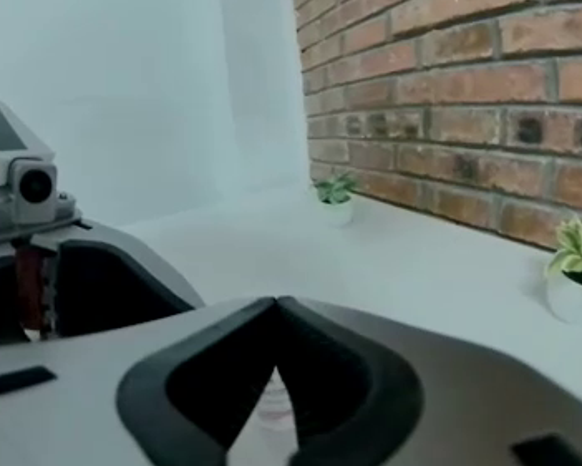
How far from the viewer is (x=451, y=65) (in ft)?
0.881

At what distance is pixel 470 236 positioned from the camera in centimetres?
32.2

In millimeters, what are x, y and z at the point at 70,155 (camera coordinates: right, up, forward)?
(-599, 179, 516)

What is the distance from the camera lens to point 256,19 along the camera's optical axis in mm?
470

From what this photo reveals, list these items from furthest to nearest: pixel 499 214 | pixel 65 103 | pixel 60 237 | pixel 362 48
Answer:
pixel 65 103, pixel 362 48, pixel 499 214, pixel 60 237

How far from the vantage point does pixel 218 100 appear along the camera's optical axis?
1.908ft

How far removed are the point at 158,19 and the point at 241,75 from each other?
0.326 meters

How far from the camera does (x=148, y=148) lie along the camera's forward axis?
60.8cm

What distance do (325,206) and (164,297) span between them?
0.300 meters

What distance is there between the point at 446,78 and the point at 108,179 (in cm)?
80.3

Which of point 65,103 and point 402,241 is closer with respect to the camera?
point 402,241

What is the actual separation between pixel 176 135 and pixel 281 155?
308 mm

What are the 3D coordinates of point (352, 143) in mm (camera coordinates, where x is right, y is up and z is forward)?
(132, 184, 499)

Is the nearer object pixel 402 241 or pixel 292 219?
pixel 402 241

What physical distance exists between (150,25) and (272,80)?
1.304ft

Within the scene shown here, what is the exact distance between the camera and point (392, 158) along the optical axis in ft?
1.394

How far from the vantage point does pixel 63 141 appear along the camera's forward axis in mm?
494

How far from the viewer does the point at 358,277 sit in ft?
0.957

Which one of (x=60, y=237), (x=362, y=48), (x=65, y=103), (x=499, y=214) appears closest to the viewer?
(x=60, y=237)

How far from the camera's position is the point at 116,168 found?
589 millimetres

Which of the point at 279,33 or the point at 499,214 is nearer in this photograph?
the point at 499,214

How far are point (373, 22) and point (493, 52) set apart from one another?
0.223 meters

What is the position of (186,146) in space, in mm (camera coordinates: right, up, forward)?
(-302, 239, 652)
